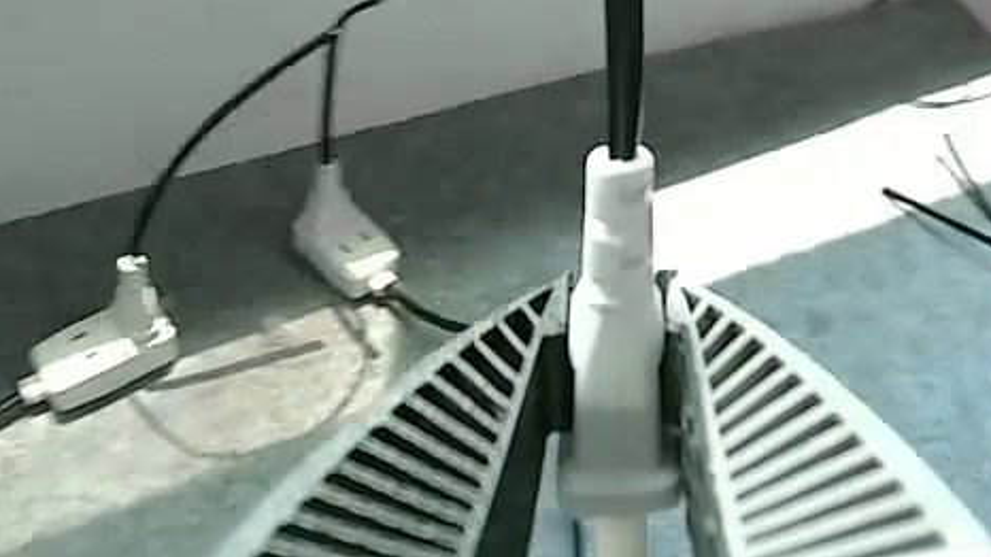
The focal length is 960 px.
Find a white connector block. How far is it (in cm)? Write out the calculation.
Position in the image: (339, 241)
Edge pixels: (309, 194), (377, 289)
Size in the image = √((377 − 309)² + (289 − 194)²) = 117 px
Actual size ≈ 6.4 cm
Depth = focal length × actual size ÷ size in the image = 960 × 6.4 ÷ 117 = 52.5 cm
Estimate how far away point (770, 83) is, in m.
0.639
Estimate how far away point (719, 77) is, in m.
0.633
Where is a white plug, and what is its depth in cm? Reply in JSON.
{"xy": [122, 343], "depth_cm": 43.8}
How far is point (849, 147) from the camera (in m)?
0.609
